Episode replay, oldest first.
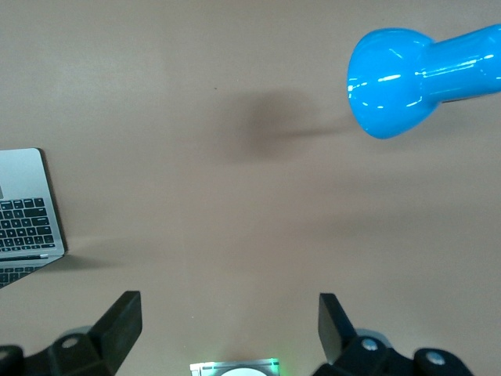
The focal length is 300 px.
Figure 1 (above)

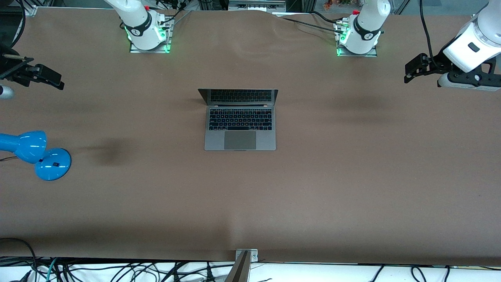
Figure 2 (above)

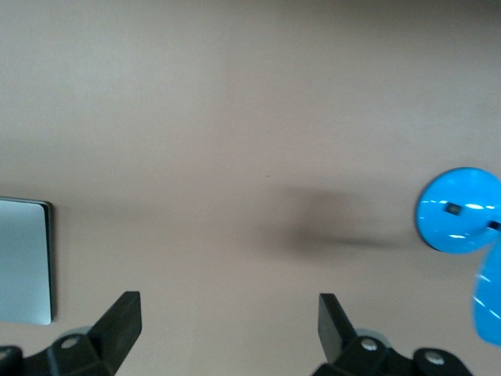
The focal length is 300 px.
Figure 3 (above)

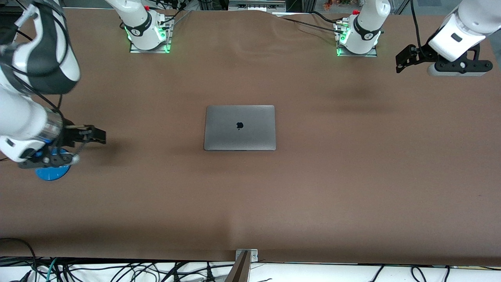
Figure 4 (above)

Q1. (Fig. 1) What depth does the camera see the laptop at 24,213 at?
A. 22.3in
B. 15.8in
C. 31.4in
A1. A

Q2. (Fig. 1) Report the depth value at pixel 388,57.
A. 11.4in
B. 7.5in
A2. A

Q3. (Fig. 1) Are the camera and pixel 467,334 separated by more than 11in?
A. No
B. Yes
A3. B

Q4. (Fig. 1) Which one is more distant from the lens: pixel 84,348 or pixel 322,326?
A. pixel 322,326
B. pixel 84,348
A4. A

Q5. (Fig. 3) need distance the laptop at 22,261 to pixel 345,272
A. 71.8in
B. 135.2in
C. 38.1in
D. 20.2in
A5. D

